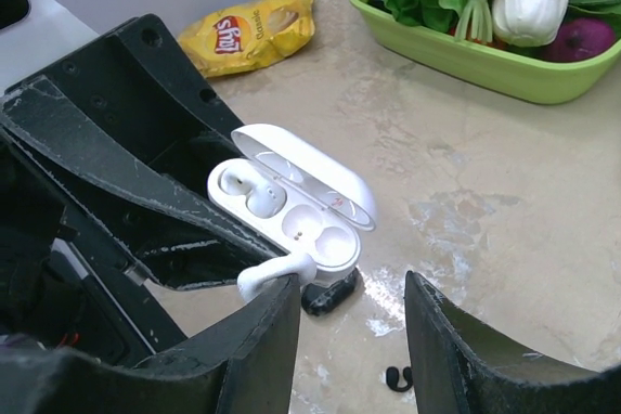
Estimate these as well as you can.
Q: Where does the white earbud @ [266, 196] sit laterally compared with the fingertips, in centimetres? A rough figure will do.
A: left 3
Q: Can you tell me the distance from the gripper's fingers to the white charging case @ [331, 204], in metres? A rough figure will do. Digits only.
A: 0.03
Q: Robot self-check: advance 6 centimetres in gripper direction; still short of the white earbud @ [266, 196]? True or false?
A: False.
